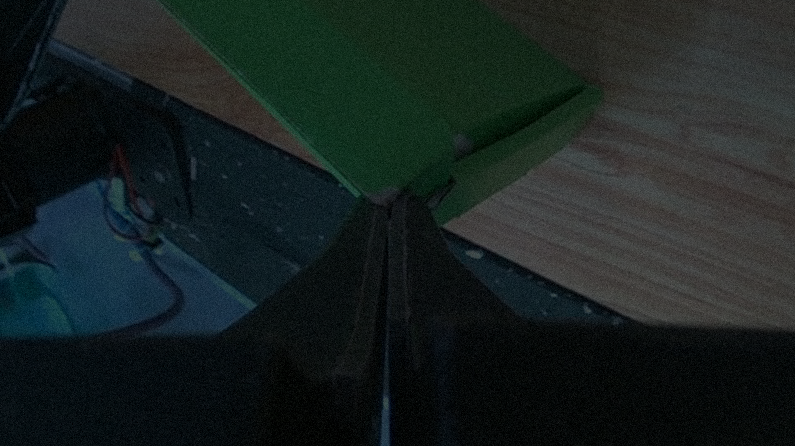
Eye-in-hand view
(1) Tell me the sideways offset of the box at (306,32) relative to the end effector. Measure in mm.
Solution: left 13mm
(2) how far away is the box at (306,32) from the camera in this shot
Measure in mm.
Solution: 166mm
